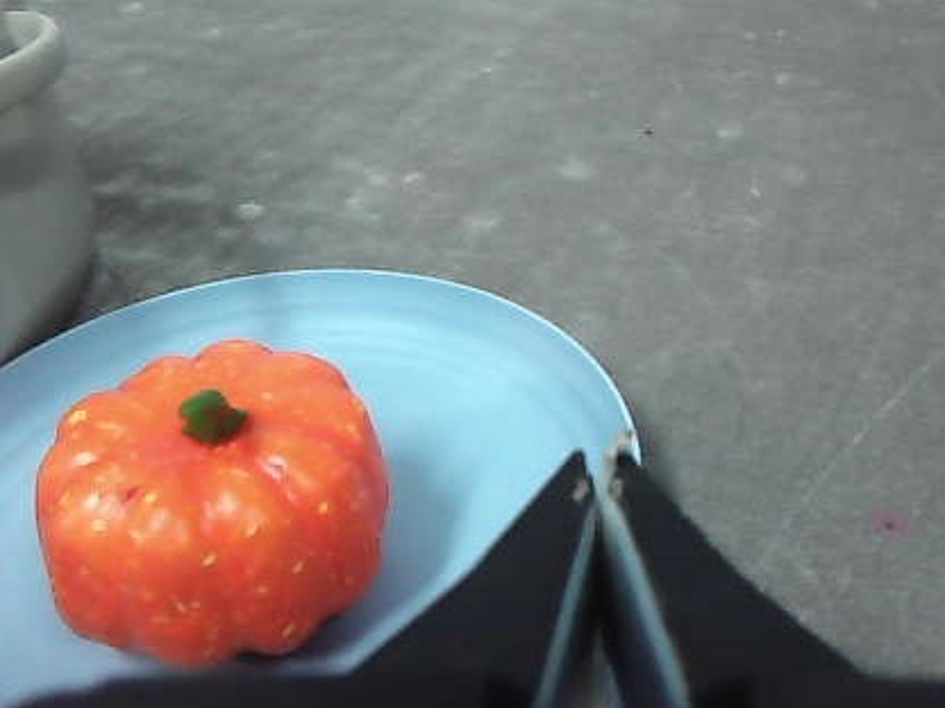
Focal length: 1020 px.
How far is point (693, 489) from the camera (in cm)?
30.4
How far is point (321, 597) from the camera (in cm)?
23.7
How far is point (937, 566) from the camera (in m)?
0.280
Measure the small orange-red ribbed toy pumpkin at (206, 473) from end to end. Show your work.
True size ≈ 7.4 cm
Edges: (182, 357), (245, 652)
Apparent size = √((245 - 182)² + (652 - 357)²) = 302 px
